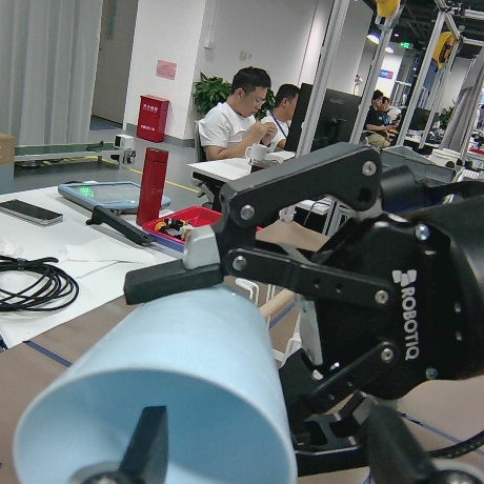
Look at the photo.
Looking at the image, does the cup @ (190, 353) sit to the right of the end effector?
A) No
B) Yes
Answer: A
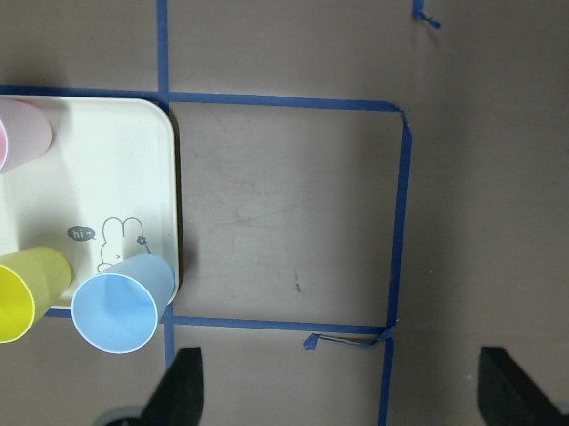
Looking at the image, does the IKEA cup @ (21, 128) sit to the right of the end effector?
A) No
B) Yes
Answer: A
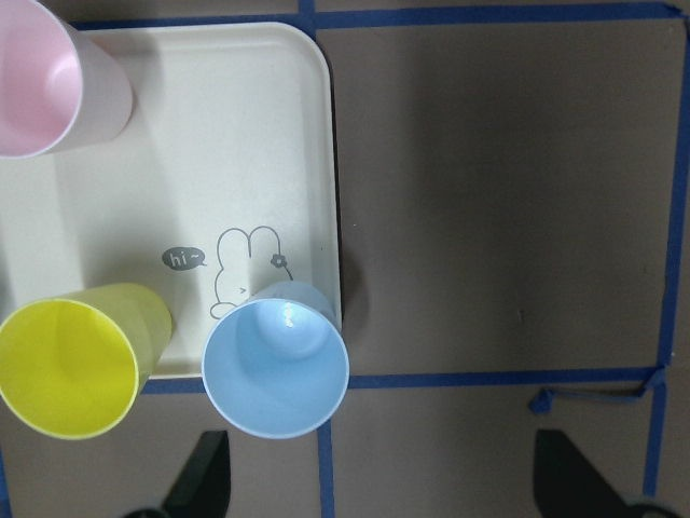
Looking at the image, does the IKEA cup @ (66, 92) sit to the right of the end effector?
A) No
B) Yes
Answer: A
